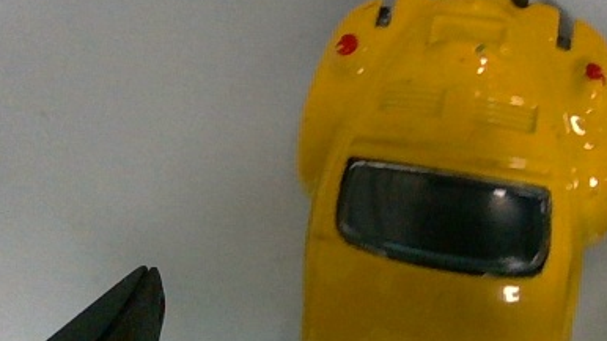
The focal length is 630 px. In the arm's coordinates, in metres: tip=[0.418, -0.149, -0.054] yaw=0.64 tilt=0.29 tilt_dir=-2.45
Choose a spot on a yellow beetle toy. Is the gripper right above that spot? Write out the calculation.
Yellow beetle toy: pixel (452, 256)
Going straight down, the gripper lands at: (403, 271)
Error right in the picture ≈ 0.009 m
Error up in the picture ≈ 0.018 m
Picture right, in the arm's axes = (cos(yaw), sin(yaw)) = (cos(0.64), sin(0.64)) = (0.802, 0.597)
Picture up, in the arm's axes = (-sin(yaw), cos(yaw)) = (-0.597, 0.802)
Move = error right · picture right + error up · picture up = 0.009 · (0.802, 0.597) + 0.018 · (-0.597, 0.802) = (-0.004, 0.020) m
New position = tip + move = (0.418, -0.149) + (-0.004, 0.020) = (0.414, -0.129) m
Distance to move = √((-0.004)² + 0.020²) = 0.02040 m
Lined up (within 0.02 m)? 0.02040 ≥ 0.02, so no
